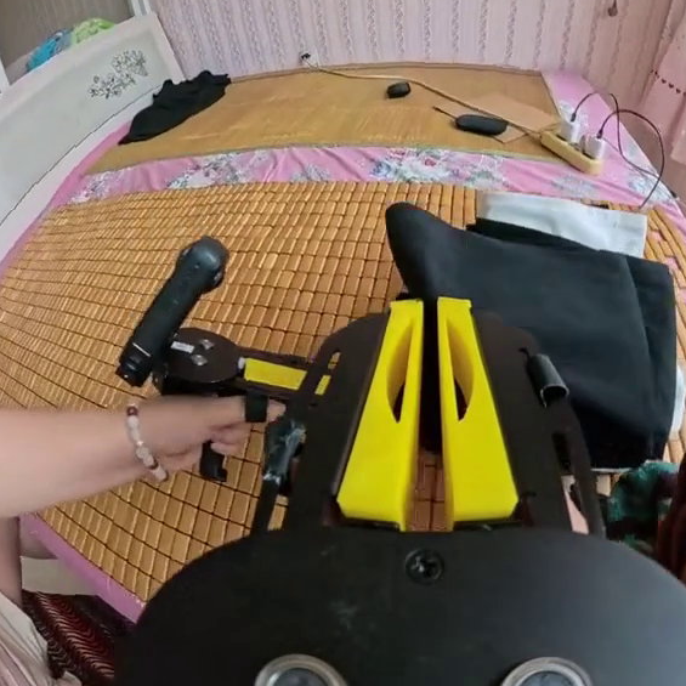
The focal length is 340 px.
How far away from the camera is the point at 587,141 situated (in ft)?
1.76

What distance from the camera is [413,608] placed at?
4.3cm

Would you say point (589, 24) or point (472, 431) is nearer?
point (472, 431)

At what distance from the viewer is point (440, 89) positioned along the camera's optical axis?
915 mm

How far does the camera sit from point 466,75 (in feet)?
3.23

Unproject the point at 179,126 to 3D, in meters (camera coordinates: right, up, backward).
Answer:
(-0.692, 0.800, -1.118)

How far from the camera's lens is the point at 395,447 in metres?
0.07

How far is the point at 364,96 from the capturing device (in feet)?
3.12

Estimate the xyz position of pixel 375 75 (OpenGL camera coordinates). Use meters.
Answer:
(0.074, 1.035, -1.077)

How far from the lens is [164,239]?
2.259 feet

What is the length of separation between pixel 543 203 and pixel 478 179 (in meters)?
0.34

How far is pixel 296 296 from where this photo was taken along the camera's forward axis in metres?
0.52

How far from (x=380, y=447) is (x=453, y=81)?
1.34 meters

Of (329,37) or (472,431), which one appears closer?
(472,431)

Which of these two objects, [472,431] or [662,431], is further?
[662,431]

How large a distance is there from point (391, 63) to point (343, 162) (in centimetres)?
92.7

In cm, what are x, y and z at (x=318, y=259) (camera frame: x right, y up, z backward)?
(-4.3, 13.7, -55.7)

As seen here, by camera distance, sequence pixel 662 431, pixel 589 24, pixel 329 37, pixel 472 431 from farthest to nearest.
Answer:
pixel 329 37 → pixel 589 24 → pixel 662 431 → pixel 472 431

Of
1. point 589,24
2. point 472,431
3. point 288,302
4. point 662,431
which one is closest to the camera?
point 472,431

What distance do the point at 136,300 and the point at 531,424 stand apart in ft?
2.29

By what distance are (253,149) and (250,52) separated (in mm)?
995

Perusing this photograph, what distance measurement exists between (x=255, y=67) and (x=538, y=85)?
4.398 ft

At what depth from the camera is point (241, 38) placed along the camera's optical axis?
1222 mm
